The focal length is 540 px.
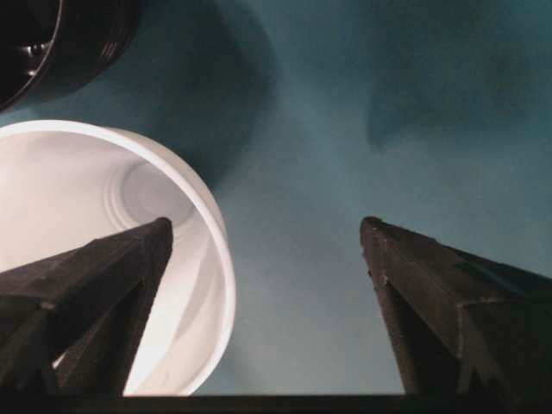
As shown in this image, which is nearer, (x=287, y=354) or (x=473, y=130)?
(x=473, y=130)

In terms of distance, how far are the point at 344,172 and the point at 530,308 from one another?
136 mm

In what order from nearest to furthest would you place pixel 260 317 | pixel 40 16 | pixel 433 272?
pixel 433 272 → pixel 40 16 → pixel 260 317

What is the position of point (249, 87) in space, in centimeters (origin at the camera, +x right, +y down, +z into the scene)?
(-1.3, -5.1, 19.1)

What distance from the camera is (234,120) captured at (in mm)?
195

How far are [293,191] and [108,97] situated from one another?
7.6 cm

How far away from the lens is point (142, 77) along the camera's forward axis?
0.630 ft

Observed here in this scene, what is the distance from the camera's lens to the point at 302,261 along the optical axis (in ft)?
0.693

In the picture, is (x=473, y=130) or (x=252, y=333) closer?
(x=473, y=130)

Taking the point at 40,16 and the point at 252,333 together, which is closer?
the point at 40,16

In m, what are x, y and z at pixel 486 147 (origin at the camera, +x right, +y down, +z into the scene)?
(0.072, -0.030, 0.193)

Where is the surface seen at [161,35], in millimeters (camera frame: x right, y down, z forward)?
(-44, -69, 187)

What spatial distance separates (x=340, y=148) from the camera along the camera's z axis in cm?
19.6

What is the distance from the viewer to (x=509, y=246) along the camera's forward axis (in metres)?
0.204

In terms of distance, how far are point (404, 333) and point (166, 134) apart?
12.8 centimetres

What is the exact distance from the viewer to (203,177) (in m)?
0.202

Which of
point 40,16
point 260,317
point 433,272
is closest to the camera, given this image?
point 433,272

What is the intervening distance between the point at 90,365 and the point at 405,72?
0.471 ft

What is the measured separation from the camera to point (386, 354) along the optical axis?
22.2 cm

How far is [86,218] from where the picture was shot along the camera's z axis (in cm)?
19.1

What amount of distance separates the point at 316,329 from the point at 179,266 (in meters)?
0.061

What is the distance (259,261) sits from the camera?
212 mm

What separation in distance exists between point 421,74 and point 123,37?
0.331 ft
